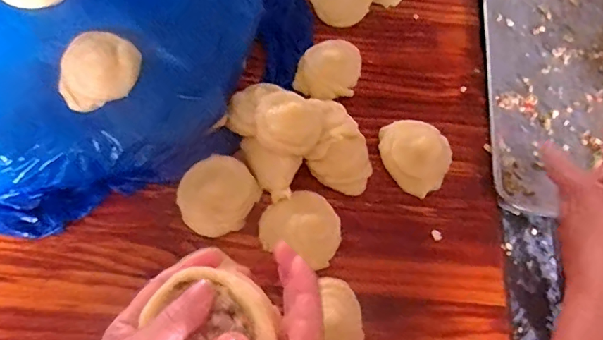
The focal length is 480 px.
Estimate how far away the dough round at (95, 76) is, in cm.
49.1
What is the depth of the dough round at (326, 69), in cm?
61.9
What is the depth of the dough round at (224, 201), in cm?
54.0
